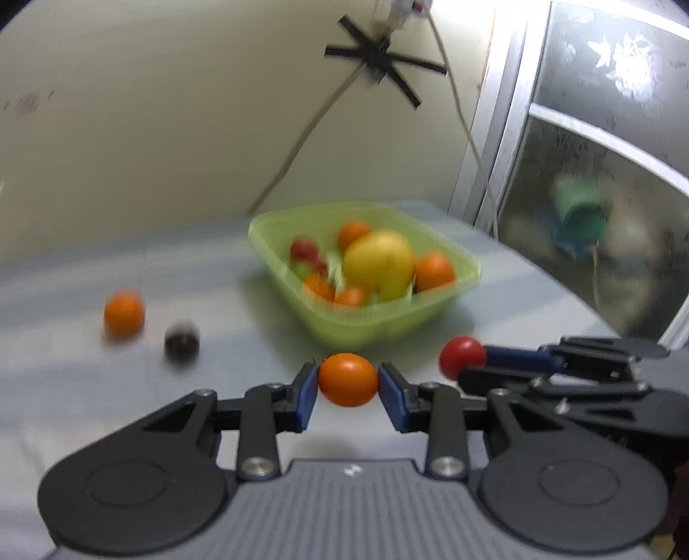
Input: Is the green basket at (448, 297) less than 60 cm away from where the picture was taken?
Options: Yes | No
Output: Yes
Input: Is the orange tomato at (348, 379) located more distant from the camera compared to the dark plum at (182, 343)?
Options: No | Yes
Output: No
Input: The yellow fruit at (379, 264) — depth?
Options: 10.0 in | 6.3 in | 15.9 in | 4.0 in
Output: 10.0 in
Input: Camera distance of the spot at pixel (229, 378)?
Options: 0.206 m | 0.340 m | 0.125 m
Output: 0.206 m
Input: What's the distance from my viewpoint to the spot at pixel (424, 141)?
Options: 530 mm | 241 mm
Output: 530 mm
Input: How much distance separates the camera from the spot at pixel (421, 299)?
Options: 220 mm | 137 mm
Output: 220 mm
